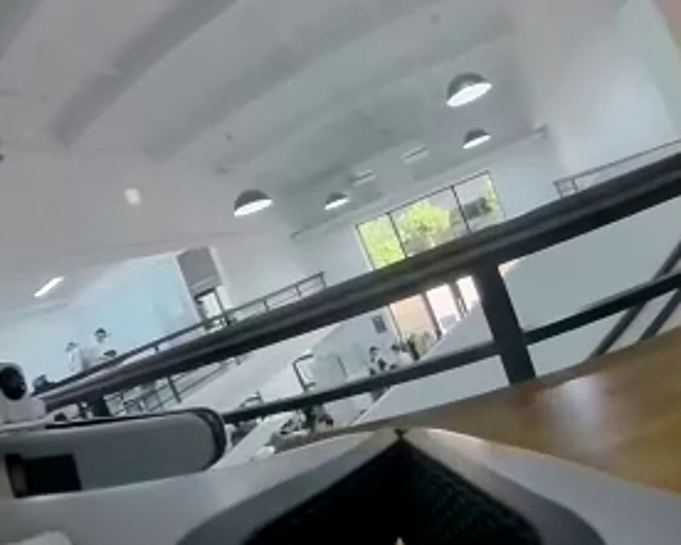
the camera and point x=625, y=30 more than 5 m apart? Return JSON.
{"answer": false}
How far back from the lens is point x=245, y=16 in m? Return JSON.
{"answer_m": 3.12}
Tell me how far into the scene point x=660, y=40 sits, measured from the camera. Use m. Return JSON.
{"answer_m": 2.02}
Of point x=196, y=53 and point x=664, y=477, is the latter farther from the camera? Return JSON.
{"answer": false}
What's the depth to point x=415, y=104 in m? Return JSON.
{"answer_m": 4.96}
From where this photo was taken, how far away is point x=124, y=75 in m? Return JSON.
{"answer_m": 3.38}
